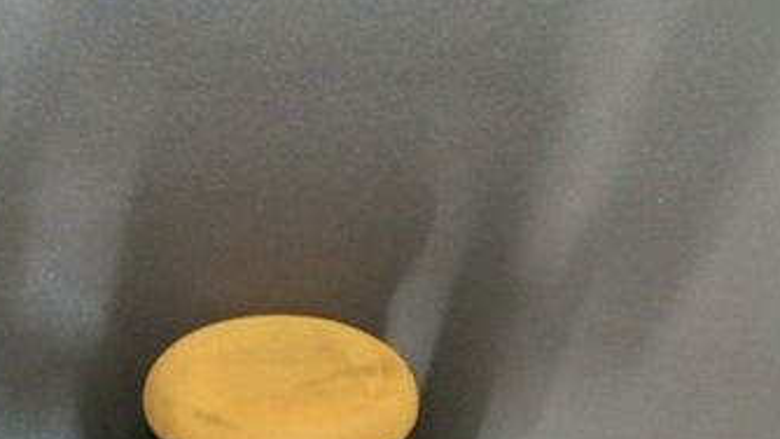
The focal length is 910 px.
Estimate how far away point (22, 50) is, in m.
0.126
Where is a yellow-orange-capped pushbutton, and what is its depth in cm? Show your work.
Location: (281, 405)
Endpoints: (145, 405), (416, 405)
Span in pixels = 416 - 145 = 271 px
True span ≈ 3.8 cm
Distance = focal length * true span / span in pixels = 910 * 3.8 / 271 = 12.8 cm
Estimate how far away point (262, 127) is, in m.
0.136
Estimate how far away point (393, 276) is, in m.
0.148
